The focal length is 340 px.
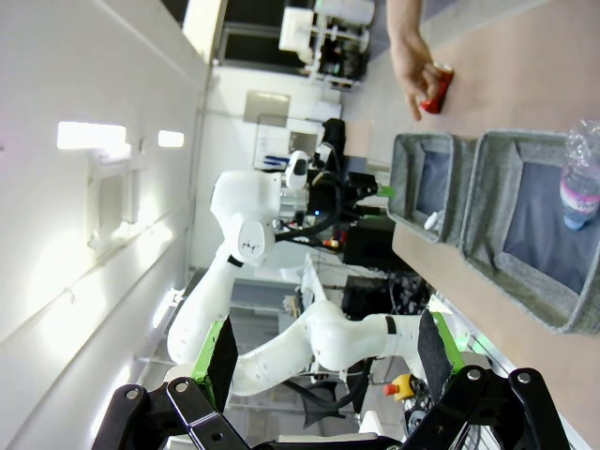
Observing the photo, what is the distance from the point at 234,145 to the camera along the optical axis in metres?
5.24

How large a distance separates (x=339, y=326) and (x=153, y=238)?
136.33 inches

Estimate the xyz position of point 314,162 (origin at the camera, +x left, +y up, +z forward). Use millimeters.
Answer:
(-34, 149, 696)

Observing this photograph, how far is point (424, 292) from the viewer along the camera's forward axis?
247.3 centimetres

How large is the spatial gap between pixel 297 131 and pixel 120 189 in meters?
3.21

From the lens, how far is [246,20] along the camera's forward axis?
4.62 m

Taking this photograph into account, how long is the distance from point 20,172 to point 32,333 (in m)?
0.96

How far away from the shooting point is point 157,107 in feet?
10.93

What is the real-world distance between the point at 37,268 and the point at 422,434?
2.29 m

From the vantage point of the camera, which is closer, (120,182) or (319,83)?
(120,182)

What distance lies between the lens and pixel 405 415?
0.94m

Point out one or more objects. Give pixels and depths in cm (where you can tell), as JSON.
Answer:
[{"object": "clear bottle", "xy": [580, 187]}, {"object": "red can", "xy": [441, 90], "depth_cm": 73.8}]

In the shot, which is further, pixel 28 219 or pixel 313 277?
pixel 313 277

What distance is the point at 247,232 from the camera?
1.970ft

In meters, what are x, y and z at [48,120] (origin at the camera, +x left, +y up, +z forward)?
(1.522, 0.701, 1.624)

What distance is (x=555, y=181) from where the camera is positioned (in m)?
0.39

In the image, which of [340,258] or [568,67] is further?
[340,258]

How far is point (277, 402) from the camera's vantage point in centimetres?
328.2
